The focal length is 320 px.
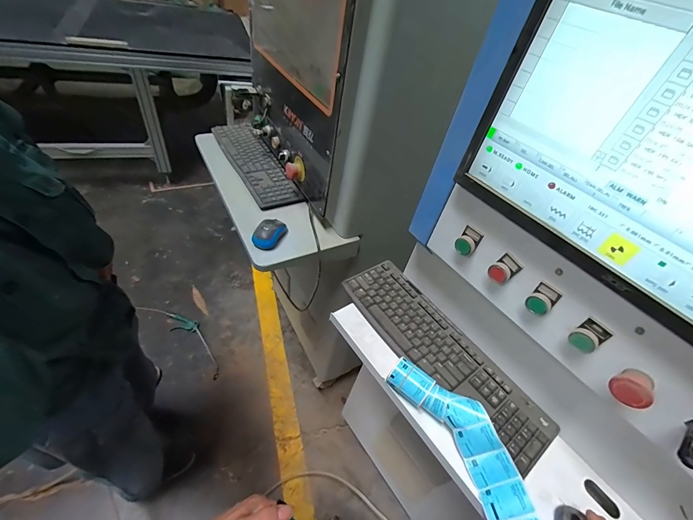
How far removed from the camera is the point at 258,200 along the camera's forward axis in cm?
81.6

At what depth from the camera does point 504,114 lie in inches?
15.24

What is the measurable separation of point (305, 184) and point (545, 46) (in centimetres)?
57.9

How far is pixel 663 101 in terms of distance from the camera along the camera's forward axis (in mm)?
280

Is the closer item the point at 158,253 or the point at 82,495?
the point at 82,495

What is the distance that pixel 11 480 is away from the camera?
1189 millimetres

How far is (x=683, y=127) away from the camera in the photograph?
0.275 metres

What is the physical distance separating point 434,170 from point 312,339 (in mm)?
954

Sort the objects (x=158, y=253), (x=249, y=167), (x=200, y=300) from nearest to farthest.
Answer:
(x=249, y=167) < (x=200, y=300) < (x=158, y=253)

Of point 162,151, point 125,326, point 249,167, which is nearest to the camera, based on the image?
point 125,326

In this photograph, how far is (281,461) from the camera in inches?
53.10

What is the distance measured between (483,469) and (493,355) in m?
0.241

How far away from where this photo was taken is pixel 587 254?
36.8 centimetres

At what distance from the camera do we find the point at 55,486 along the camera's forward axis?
47.20 inches

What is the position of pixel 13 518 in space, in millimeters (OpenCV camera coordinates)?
(-1204, 935, 1162)

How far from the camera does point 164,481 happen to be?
1236mm

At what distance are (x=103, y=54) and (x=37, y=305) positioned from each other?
7.875 feet

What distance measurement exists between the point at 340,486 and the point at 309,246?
112.6 centimetres

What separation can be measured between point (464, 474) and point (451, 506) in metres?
0.941

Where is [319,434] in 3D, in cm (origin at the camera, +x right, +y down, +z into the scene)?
(-12.0, 78.5, 144.4)

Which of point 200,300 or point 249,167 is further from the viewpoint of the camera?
point 200,300

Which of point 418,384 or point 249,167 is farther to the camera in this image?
point 249,167

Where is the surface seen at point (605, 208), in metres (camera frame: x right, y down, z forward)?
(0.273, -0.055, 0.340)
